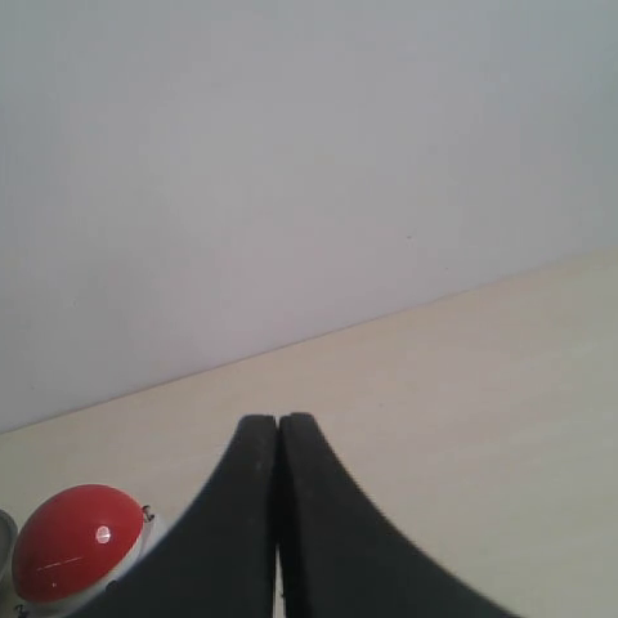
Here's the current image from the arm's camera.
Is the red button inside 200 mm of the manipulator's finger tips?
no
